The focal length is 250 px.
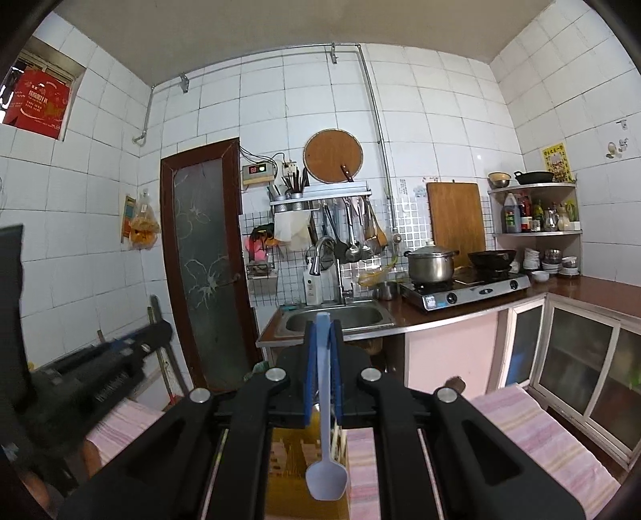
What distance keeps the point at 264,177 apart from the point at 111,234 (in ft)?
3.686

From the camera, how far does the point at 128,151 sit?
4.245 ft

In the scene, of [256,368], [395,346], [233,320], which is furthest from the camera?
[233,320]

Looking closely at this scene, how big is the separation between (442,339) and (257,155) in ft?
4.914

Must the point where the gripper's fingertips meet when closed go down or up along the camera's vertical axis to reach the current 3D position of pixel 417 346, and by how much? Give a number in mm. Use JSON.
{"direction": "down", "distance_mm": 329}

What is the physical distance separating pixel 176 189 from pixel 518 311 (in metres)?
2.257

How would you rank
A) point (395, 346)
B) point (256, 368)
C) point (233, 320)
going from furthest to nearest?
point (233, 320) → point (256, 368) → point (395, 346)

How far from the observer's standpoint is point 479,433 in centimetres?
4.3

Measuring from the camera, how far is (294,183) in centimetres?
142.3

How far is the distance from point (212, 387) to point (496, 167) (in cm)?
280.2

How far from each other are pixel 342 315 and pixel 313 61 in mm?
1793

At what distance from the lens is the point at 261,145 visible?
145.0 centimetres

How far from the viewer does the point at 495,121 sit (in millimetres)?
1429

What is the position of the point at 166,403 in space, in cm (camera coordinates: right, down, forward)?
(-121.4, 110.1, 141.1)

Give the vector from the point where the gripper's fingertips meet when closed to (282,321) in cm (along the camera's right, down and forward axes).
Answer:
(-19.6, 25.7, 106.4)

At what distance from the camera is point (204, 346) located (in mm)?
1592

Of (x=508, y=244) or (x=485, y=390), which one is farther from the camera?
(x=508, y=244)

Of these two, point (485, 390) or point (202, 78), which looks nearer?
point (485, 390)

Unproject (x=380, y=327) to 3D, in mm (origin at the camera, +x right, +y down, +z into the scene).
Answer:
(247, 269, 987)

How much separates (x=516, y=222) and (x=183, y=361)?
2641mm

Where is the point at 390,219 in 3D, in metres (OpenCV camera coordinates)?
(0.425, -0.263, 1.460)

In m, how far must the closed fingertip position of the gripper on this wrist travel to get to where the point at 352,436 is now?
0.392

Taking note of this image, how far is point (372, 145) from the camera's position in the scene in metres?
1.449

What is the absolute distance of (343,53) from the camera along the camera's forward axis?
138.7 cm

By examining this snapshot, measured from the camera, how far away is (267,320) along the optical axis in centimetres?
153.7

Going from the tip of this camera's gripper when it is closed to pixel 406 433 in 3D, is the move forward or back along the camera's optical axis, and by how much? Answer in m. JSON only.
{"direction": "back", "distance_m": 0.082}

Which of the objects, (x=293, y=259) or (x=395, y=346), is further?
(x=293, y=259)
